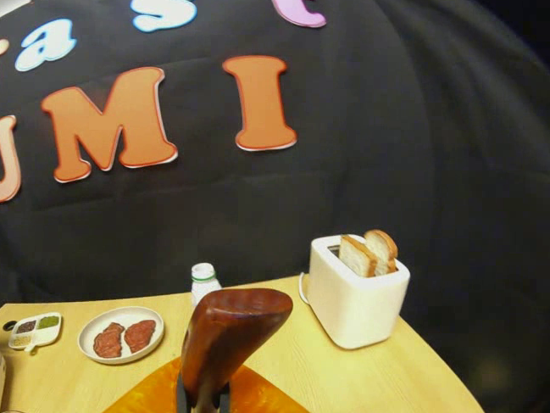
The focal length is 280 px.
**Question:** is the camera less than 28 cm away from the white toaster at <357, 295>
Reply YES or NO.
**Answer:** NO.

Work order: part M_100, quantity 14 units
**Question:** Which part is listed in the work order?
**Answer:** M_100

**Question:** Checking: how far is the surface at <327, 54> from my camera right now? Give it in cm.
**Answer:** ~69.1 cm.

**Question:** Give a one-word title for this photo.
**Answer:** Breakfast

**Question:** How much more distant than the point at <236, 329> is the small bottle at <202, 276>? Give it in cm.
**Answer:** ~34.8 cm.

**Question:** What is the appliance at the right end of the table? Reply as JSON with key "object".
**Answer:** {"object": "toaster"}

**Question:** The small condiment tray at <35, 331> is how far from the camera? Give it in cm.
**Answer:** ~42.3 cm.

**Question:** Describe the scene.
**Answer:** A light wooden table stands in front of a black backdrop decorated with large colourful letters. On it are various food items and kitchen things, seen from behind a dark reddish-brown, glossy object in the foreground.

